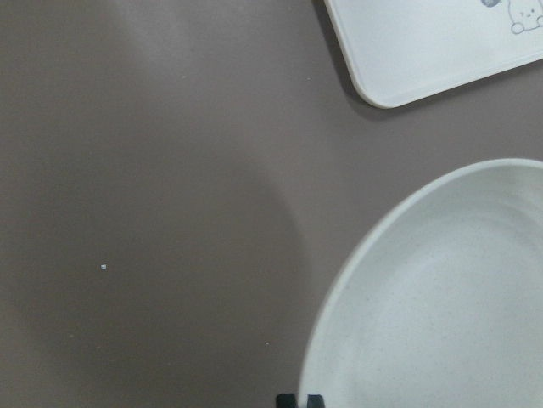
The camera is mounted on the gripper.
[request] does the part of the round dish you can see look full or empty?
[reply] it looks empty
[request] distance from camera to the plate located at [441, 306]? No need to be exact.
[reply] Somewhere near 19 cm.
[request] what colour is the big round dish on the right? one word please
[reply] white
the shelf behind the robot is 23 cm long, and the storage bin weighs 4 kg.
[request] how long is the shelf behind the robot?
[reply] the shelf behind the robot is 23 cm long.
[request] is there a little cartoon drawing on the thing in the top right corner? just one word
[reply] yes
